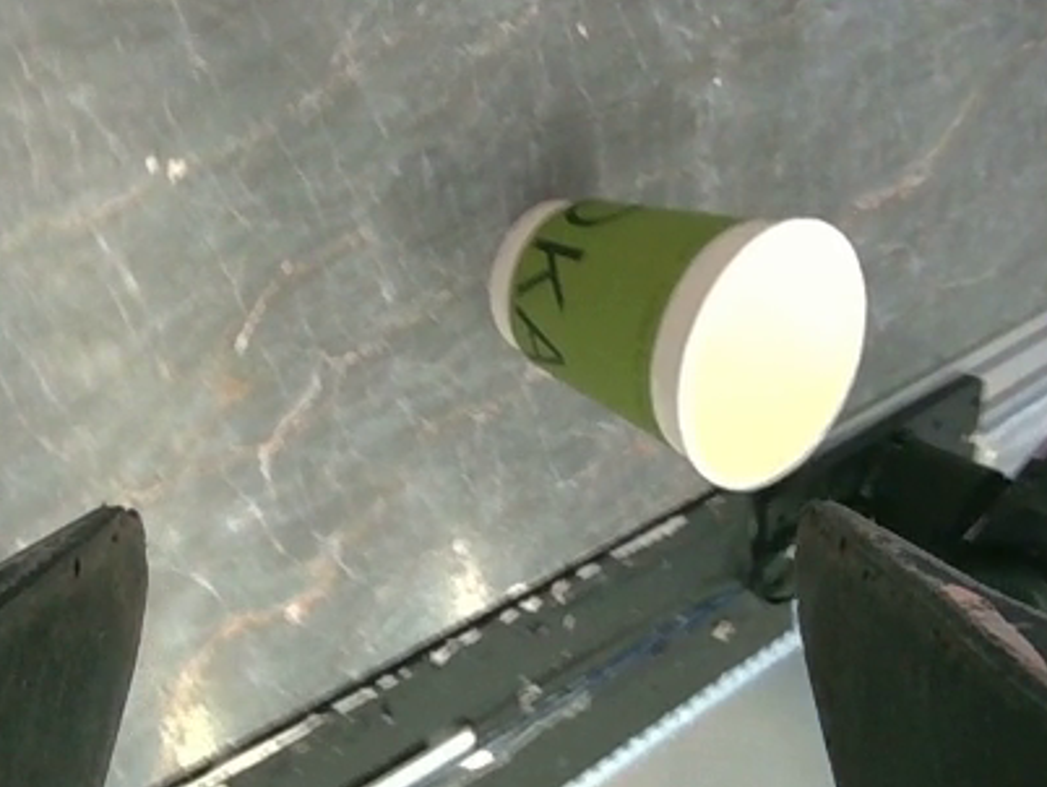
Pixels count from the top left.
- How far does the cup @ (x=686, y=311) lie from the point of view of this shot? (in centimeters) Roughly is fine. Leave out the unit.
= 33
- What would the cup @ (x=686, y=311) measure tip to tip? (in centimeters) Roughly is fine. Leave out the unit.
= 13
